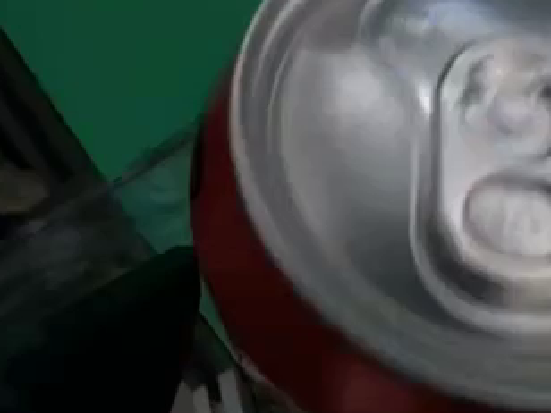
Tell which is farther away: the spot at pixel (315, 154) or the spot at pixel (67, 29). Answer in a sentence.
It would be the spot at pixel (67, 29).
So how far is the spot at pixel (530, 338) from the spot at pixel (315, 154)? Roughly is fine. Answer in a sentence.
They're about 3 centimetres apart.
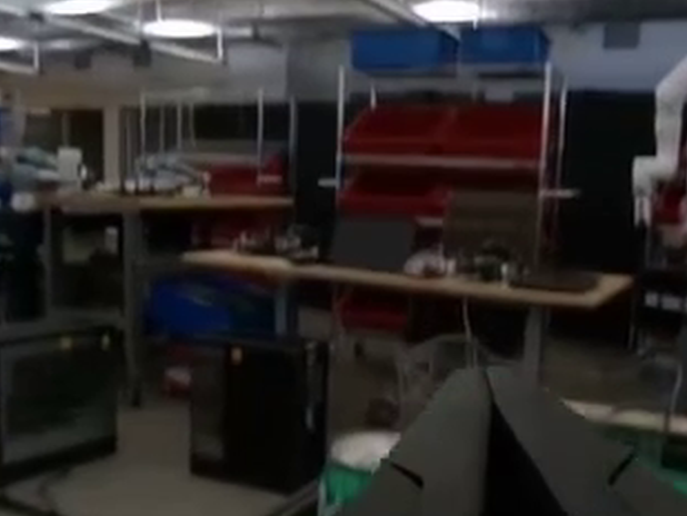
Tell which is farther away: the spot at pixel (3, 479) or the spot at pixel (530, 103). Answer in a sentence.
It would be the spot at pixel (530, 103).
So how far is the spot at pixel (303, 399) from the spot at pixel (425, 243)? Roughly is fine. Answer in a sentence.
They're about 94 centimetres apart.
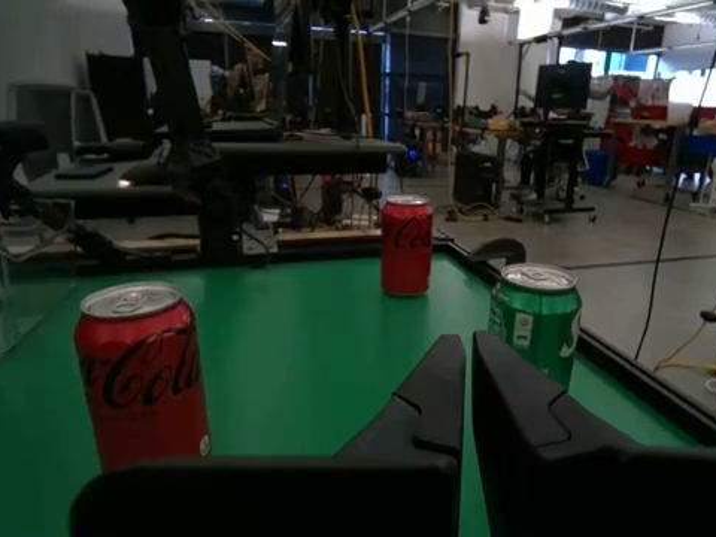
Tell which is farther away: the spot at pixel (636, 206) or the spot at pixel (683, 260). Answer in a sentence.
It would be the spot at pixel (636, 206).
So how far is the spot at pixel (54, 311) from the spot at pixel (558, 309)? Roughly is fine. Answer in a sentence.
They're about 55 centimetres apart.
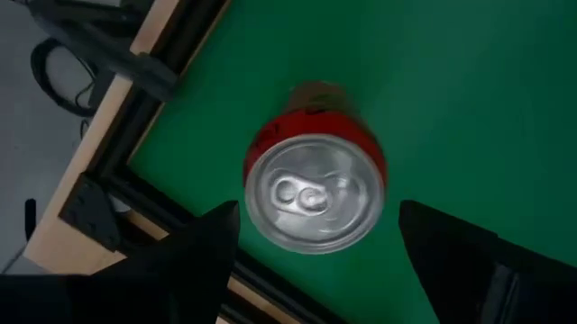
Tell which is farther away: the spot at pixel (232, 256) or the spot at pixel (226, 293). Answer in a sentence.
It would be the spot at pixel (226, 293).
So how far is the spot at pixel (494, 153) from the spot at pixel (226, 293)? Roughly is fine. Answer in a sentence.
They're about 28 centimetres apart.
